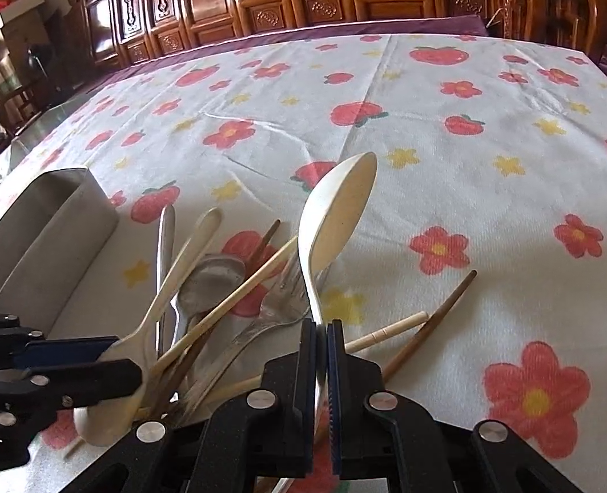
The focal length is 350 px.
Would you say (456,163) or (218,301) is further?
(456,163)

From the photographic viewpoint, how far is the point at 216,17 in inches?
45.04

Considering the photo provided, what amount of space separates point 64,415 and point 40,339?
0.071 metres

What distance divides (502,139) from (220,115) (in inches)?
11.65

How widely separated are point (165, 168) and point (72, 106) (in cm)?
68.7

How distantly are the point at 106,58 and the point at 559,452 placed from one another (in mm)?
2041

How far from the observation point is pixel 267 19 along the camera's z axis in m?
1.092

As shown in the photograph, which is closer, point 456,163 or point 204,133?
point 456,163

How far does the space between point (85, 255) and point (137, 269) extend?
5.8 centimetres

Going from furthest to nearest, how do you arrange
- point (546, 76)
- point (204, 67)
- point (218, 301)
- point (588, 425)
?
point (204, 67), point (546, 76), point (218, 301), point (588, 425)

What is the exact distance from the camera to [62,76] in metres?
1.448

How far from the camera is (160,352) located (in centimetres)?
17.2

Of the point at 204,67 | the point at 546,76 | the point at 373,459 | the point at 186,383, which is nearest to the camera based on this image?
the point at 373,459

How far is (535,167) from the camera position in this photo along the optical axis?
214 millimetres

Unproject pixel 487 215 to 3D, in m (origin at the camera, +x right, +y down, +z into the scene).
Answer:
(0.113, -0.019, 0.195)

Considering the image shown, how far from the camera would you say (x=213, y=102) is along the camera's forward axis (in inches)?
16.14

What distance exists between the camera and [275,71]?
44.2 centimetres

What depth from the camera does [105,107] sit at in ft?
1.892

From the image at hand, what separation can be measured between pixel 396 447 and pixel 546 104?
353 millimetres

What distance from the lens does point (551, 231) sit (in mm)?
175

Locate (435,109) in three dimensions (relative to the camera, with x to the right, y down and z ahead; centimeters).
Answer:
(12.0, -12.6, 29.0)

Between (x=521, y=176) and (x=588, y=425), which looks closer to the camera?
(x=588, y=425)

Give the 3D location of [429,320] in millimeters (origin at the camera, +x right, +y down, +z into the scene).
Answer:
(61, 36, 159)
